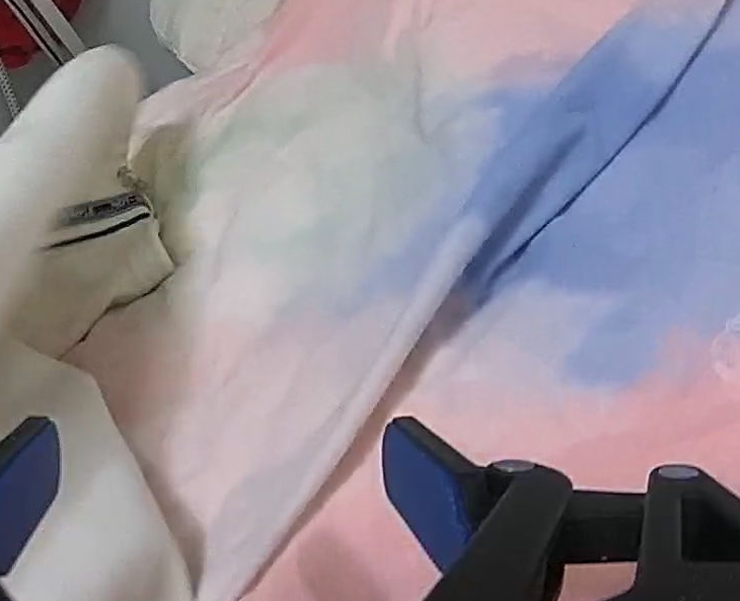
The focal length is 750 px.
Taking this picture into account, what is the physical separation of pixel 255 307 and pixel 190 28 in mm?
876

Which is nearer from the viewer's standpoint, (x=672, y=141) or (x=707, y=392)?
(x=707, y=392)

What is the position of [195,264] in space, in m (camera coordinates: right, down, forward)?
(-0.105, -0.022, 0.446)

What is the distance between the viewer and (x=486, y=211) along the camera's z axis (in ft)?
1.022

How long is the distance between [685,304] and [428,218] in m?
0.128

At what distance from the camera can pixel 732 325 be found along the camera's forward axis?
0.250 metres

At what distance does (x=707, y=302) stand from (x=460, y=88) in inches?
7.11

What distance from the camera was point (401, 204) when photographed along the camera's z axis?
0.364 metres

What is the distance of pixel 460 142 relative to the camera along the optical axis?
0.362m

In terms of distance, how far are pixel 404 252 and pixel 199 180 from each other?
216 millimetres

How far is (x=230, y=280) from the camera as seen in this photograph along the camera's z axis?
1.358 feet

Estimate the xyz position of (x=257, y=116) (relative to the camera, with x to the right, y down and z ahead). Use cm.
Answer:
(-7.6, -12.8, 50.8)

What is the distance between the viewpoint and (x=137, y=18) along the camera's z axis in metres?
1.596

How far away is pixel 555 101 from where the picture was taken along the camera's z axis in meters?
0.336

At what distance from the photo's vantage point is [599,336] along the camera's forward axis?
0.894ft

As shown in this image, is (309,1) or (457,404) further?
(309,1)

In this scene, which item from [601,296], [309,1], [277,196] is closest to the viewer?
[601,296]
